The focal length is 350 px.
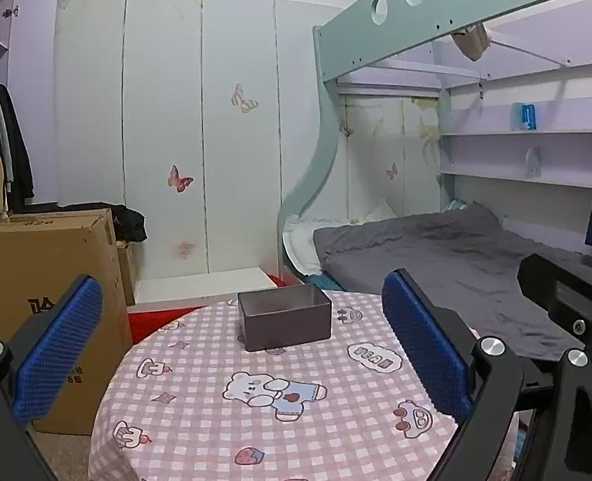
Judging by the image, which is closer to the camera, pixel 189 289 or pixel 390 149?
pixel 189 289

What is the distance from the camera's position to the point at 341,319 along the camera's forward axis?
642mm

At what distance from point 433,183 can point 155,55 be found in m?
1.803

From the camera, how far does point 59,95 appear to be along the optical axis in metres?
1.295

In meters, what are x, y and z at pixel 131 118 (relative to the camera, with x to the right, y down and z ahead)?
(-0.768, -0.561, 1.462)

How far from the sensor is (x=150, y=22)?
4.502 feet

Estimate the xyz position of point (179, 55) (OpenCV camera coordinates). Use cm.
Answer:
(-54.8, -88.1, 146.9)

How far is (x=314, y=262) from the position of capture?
1645mm

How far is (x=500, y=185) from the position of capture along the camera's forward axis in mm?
1809

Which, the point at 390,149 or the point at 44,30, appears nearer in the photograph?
the point at 44,30

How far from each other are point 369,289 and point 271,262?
0.746m

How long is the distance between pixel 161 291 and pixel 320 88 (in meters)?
1.300

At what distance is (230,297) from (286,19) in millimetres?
1434

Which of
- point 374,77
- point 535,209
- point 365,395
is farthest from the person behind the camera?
point 374,77

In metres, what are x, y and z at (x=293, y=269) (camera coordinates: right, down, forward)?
(-0.012, 0.138, 1.716)

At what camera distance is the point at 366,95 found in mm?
1861

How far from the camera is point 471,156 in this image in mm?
1941

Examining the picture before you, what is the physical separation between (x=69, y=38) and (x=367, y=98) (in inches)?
64.58

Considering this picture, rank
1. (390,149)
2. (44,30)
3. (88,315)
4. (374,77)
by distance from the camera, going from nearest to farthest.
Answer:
(88,315) → (44,30) → (374,77) → (390,149)

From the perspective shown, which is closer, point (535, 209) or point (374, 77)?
point (535, 209)

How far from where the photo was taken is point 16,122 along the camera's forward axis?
112.3cm

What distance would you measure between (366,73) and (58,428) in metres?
2.247

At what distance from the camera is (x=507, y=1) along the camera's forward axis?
62.6 cm
